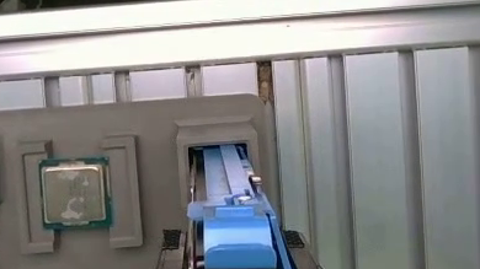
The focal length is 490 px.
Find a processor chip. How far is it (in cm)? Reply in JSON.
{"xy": [75, 194], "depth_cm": 25.4}
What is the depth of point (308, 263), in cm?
12.3
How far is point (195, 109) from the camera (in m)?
0.27
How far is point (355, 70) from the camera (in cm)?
27.3
